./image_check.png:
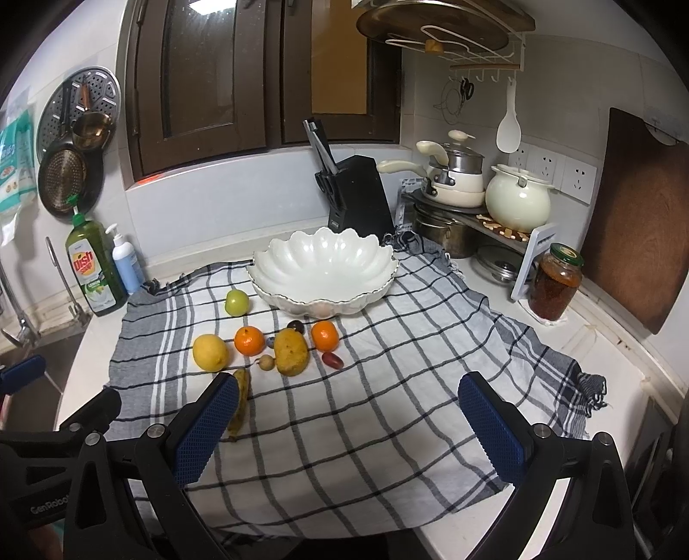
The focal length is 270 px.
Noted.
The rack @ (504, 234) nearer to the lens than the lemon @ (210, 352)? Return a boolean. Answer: false
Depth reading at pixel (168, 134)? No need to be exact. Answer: It's about 45 cm away.
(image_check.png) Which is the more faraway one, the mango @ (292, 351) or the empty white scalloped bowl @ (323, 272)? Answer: The more distant is the empty white scalloped bowl.
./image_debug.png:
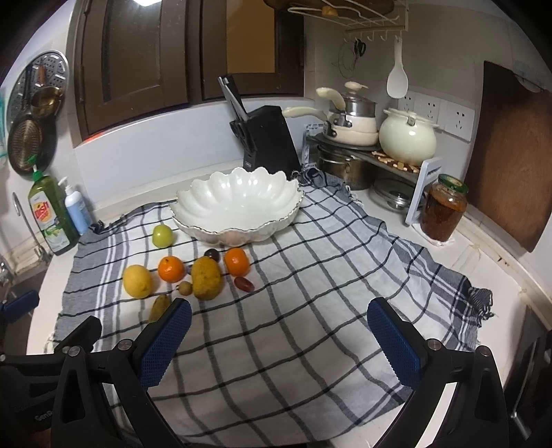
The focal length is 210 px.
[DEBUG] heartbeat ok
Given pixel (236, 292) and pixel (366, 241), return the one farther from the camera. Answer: That's pixel (366, 241).
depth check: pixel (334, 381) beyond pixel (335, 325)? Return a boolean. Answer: false
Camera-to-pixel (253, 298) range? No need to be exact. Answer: I'd say 31 cm.
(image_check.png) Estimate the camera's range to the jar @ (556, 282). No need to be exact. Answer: The jar @ (556, 282) sits about 40 cm away.
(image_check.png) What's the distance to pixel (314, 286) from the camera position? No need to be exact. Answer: 54 cm from the camera.
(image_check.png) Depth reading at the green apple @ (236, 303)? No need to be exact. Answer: The camera is 44 cm from the green apple @ (236, 303).
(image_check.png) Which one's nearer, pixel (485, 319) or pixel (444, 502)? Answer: I'd say pixel (444, 502).
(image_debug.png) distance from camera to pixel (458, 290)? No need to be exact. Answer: Its depth is about 29 cm.
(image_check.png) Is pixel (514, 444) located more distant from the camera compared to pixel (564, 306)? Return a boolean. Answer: false
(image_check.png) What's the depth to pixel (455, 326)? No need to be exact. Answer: The depth is 44 cm.
